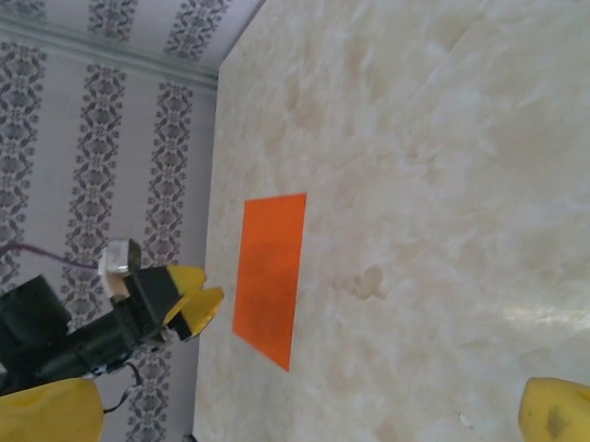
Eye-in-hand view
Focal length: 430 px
Prompt: How far would I have to move to get from the sheet at pixel 271,266 to the spot at pixel 557,356 in a straight line? A rough figure will do.
Response: 364 millimeters

Prompt: How far would I have to move to get from the spot at pixel 414,4 to the spot at pixel 572,291 in a straight line? A rough figure will do.
Response: 250 millimeters

Prompt: How far would I have to move to get from the spot at pixel 25,241 to the spot at pixel 24,324 in a straight line? A rough figure will do.
Response: 384 millimeters

Prompt: How far would I have to move to get from the spot at pixel 174,226 to the spot at pixel 541,389 in a straight line? A rough figure will do.
Response: 827 millimeters

Prompt: How much farther from the viewer is the spot at pixel 414,4 than the spot at pixel 557,356? A rough figure will do.
Response: 135 millimeters

